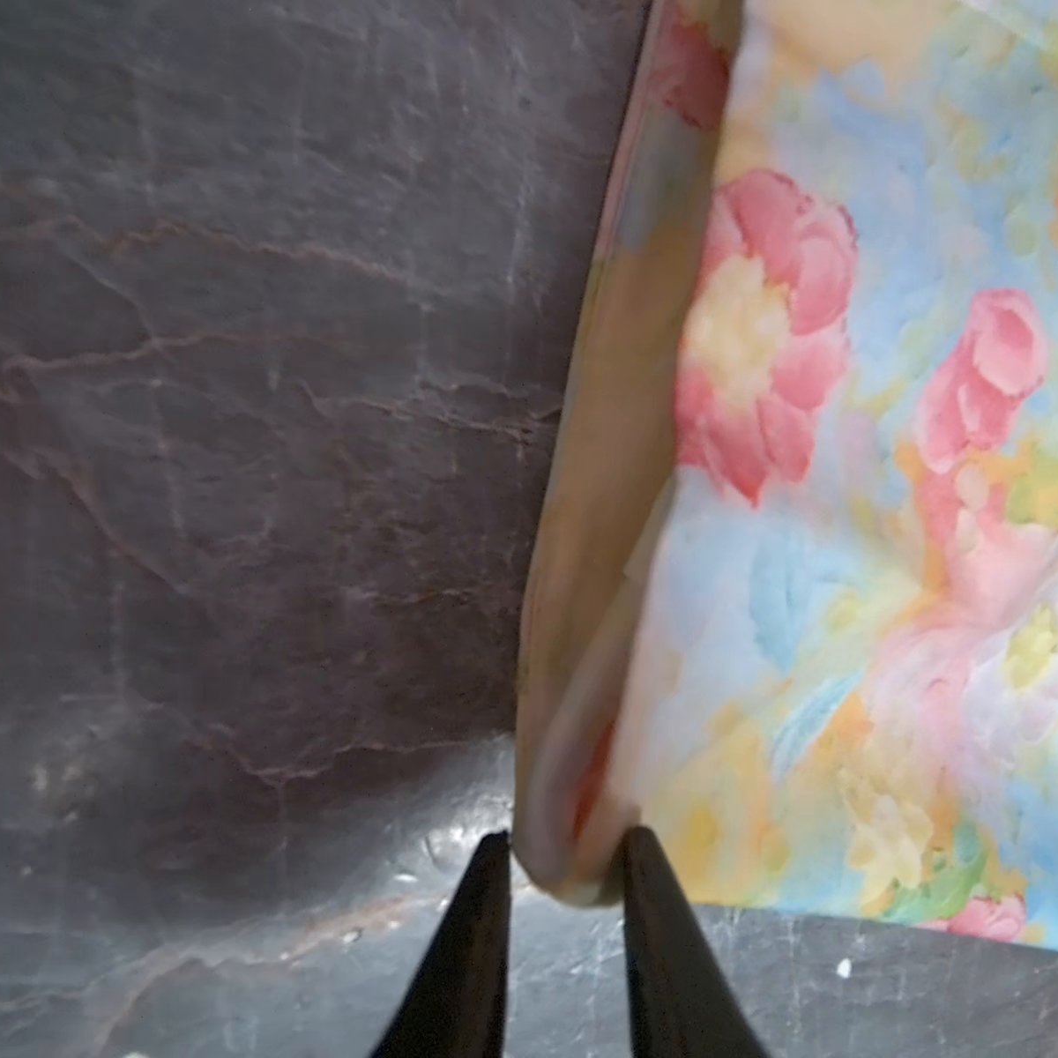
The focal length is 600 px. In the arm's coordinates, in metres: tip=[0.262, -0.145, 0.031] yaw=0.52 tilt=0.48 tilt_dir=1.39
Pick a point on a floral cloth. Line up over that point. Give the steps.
Floral cloth: pixel (1017, 376)
Spot straight below the gripper: (563, 869)
Offset right in the image ≈ 0.097 m
Offset up in the image ≈ 0.076 m
Image right, in the arm's axes = (cos(yaw), sin(yaw)) = (cos(0.52), sin(0.52)) = (0.868, 0.497)
Image up, in the arm's axes = (-sin(yaw), cos(yaw)) = (-0.497, 0.868)
Move = offset right * image right + offset up * image up = 0.097 * (0.868, 0.497) + 0.076 * (-0.497, 0.868) = (0.046, 0.114) m
Target = tip + move = (0.262, -0.145) + (0.046, 0.114) = (0.308, -0.031) m
Length of the move = sqrt(0.046^2 + 0.114^2) = 0.123 m
Lined up before moving (within 0.02 m)? 0.123 >= 0.02, so no
